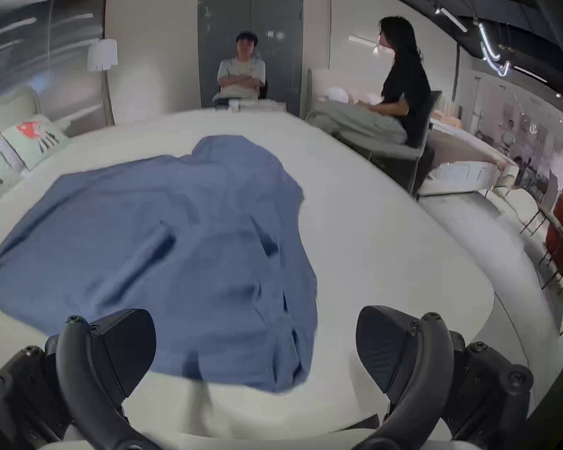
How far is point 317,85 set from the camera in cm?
231.3

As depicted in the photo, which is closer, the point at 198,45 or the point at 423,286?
the point at 423,286

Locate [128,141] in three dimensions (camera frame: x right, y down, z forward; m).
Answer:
(-0.576, -0.313, 0.567)

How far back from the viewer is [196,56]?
1833mm

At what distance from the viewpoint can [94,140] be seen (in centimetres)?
66.9

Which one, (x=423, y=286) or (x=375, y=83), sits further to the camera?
(x=375, y=83)

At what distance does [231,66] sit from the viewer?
141.3 centimetres

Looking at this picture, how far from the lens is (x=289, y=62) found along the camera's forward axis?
7.292 ft

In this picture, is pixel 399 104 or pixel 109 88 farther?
pixel 109 88

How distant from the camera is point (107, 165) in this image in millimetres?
401

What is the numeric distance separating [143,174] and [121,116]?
290.7cm

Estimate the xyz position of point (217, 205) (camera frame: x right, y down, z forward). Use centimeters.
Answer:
(-9.1, -2.8, 27.6)

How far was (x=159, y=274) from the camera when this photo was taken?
176 millimetres

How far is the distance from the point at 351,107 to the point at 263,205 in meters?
1.04

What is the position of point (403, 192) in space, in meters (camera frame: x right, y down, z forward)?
(0.265, -0.066, 0.381)

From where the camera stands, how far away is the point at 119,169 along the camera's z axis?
14.49 inches

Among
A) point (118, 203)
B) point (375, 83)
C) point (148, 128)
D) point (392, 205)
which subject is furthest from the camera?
point (375, 83)

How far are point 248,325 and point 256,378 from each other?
0.05 m

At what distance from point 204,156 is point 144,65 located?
9.184ft

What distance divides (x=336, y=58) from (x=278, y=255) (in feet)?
11.04

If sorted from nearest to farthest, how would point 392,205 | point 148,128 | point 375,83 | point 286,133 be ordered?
point 392,205 → point 286,133 → point 148,128 → point 375,83

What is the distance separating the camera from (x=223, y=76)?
1419 mm

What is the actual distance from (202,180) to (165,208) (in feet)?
0.30
